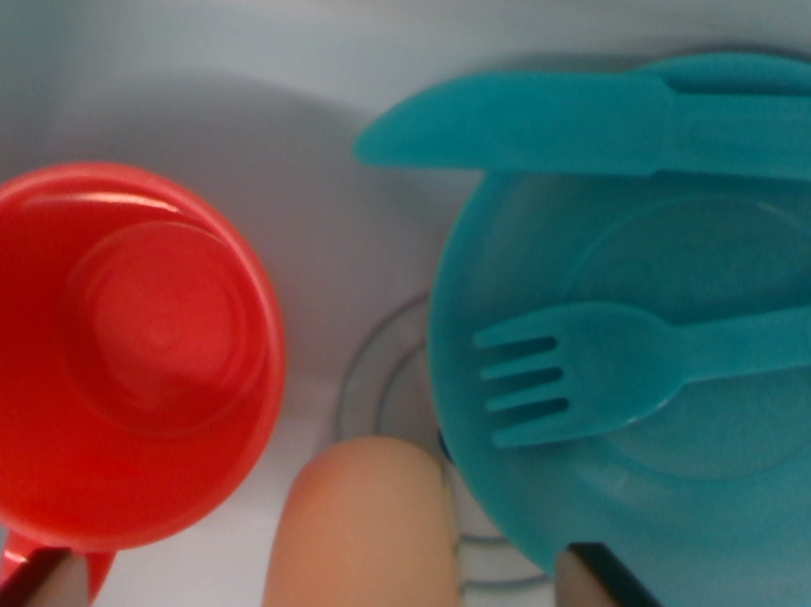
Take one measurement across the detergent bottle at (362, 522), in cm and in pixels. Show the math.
Actual size: about 2.8 cm
Endpoints: (280, 522), (454, 522)
Size in the image = 454 - 280 = 174 px
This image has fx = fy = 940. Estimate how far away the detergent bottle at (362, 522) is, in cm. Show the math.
Distance from the camera = focal length * actual size / size in the image = 940 * 2.8 / 174 = 15.1 cm
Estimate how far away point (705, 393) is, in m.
0.169
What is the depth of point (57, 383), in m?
0.176
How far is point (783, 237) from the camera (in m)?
0.168
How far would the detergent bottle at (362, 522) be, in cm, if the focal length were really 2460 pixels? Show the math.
Distance from the camera = focal length * actual size / size in the image = 2460 * 2.8 / 174 = 39.6 cm
